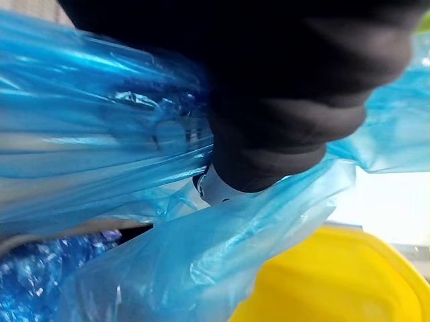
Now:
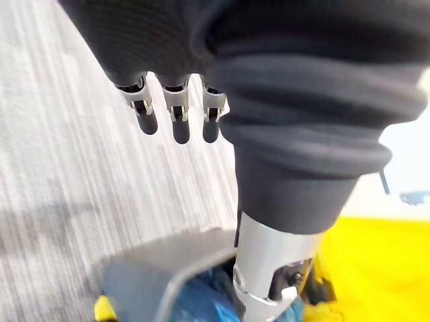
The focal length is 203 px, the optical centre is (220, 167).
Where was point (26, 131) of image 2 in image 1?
out of view
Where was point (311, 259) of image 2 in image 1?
moved
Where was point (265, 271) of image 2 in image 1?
moved
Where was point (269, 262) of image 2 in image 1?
moved
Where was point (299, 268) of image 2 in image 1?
moved
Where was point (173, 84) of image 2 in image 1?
on the gripper
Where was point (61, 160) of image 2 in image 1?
out of view
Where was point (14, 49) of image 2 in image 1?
out of view
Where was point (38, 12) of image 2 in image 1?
out of view
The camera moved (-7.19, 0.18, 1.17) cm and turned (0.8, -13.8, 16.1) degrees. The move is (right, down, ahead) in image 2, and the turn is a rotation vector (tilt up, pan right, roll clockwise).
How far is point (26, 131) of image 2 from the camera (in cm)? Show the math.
Match in image 1: out of view, so can't triangulate
Estimated depth: about 40.5 cm
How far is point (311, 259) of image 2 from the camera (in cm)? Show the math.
Match in image 1: it moved, so can't triangulate
Estimated depth: about 12.0 cm
